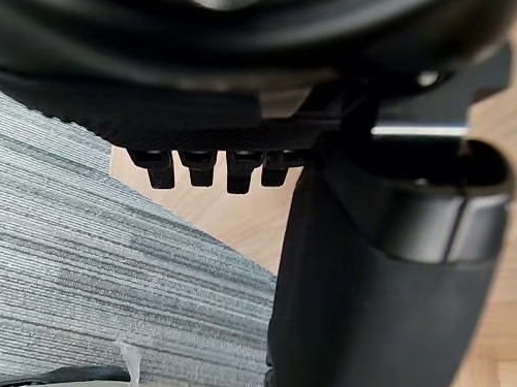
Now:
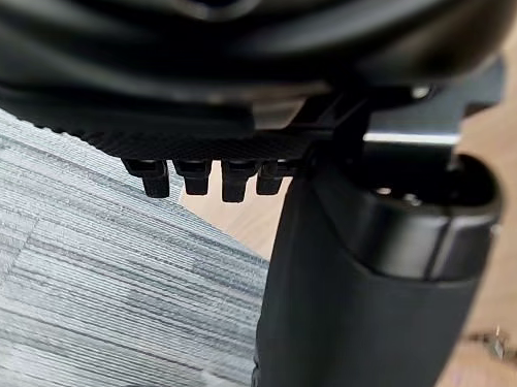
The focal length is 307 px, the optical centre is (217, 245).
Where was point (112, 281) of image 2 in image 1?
[40, 260]
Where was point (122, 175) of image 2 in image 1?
[45, 143]
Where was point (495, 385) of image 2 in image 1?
hidden
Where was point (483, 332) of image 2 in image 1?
hidden
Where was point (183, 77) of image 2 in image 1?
on the gripper
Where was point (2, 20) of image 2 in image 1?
on the gripper
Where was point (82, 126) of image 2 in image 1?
on the gripper
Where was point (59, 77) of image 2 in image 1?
on the gripper
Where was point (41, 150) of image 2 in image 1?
out of view
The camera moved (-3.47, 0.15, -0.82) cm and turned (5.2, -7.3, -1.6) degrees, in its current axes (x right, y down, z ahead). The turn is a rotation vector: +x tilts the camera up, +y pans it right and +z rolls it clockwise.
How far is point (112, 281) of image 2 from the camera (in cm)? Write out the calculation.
In image 1: (40, 260)
Lens distortion: small
Corrected for the turn = (40, 260) rotated by (-5.2, 7.3, 1.6) degrees = (87, 282)
Parallax in x = 87 − 112 = -25 px
Pixels from centre = 87 − 217 = -130 px
Depth = (focal length × move right − pixels from centre × move ahead) / parallax = (307 × (-3.47) − (-130) × (-0.82)) / (-25) = (-1065.29 − 106.6) / (-25) = -1171.89 / (-25) = 46.9 cm
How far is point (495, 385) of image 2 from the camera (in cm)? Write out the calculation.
In image 1: hidden, so can't triangulate
Estimated depth ≈ 42.9 cm
